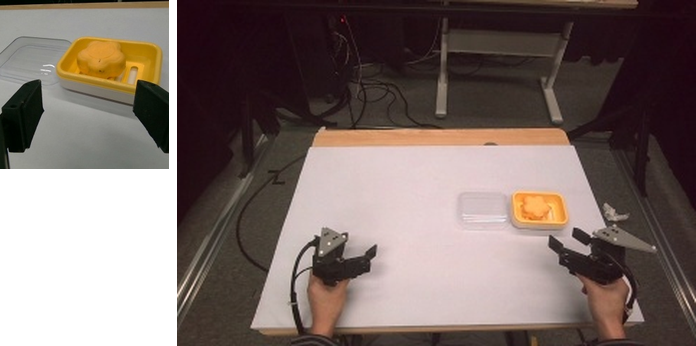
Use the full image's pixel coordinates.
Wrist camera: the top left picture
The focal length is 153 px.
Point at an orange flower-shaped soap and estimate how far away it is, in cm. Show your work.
Location: (101, 58)
Opposite edges: (77, 55), (126, 62)
Size in pixels = sqrt((126 - 77)^2 + (62 - 55)^2) = 49 px
Real size: about 6.3 cm
Distance = focal length * real size / size in pixels = 153 * 6.3 / 49 = 19.7 cm
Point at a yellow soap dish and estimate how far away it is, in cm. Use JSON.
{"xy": [146, 66], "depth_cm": 21.7}
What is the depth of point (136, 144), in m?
0.159
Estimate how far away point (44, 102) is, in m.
0.215
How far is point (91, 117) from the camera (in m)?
0.188
